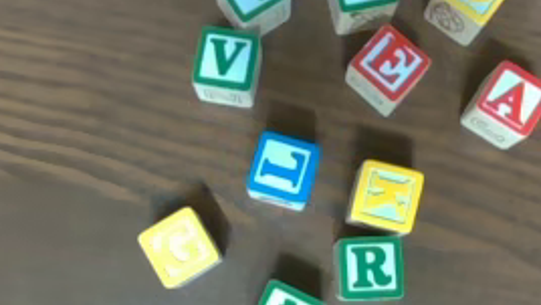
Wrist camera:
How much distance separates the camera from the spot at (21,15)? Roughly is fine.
That's 37 centimeters.
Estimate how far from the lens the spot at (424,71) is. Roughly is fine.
Around 34 centimeters.
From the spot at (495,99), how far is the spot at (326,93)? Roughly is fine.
Estimated: 9 centimeters.
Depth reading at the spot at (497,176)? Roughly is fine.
Maybe 35 centimeters.
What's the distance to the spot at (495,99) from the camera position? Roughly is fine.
Roughly 33 centimeters from the viewpoint.
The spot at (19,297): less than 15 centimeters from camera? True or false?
False
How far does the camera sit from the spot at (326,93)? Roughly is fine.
I'd estimate 36 centimeters.
